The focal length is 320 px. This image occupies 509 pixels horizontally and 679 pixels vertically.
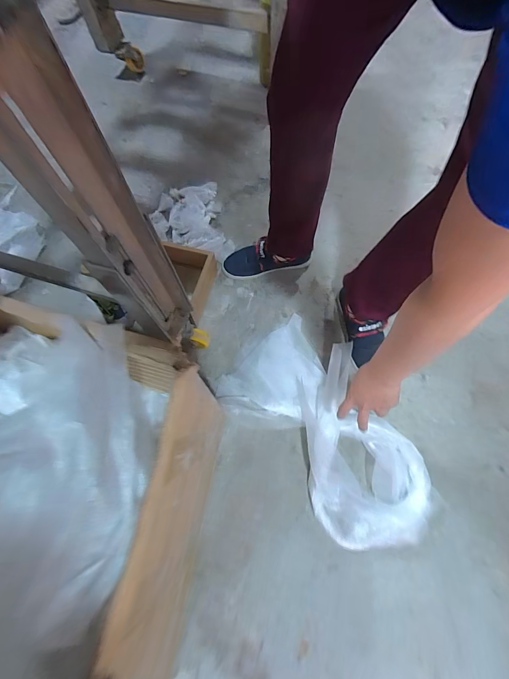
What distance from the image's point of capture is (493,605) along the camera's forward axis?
0.62 metres

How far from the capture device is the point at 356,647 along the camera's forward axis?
0.60 meters

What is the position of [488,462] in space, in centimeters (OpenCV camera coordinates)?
(52.3, 27.5, 70.9)

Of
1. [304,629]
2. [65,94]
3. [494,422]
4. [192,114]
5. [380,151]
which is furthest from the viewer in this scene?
[192,114]

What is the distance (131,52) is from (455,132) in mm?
1196

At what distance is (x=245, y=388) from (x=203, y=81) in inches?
47.49

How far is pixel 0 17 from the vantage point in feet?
0.73

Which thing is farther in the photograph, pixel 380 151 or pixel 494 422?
pixel 380 151

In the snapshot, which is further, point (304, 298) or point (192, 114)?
point (192, 114)

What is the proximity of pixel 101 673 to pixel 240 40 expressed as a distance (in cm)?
178.6

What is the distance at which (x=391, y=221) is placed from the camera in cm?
92.6

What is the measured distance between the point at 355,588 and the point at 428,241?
67.7 centimetres

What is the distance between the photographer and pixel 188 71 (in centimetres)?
122.9

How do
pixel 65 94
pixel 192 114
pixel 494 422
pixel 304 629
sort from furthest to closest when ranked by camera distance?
pixel 192 114
pixel 494 422
pixel 304 629
pixel 65 94

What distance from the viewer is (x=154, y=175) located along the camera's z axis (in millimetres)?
1034

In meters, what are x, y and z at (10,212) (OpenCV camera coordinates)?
(-0.722, -0.377, 0.940)

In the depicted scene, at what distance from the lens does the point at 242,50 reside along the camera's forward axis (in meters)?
1.28

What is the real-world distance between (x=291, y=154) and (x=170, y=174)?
0.65m

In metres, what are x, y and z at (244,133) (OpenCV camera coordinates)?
(-0.035, -0.704, 1.085)

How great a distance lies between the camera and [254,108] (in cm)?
114.3

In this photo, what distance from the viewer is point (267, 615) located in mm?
610

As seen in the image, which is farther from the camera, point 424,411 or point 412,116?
point 412,116

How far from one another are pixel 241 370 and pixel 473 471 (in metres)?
0.56
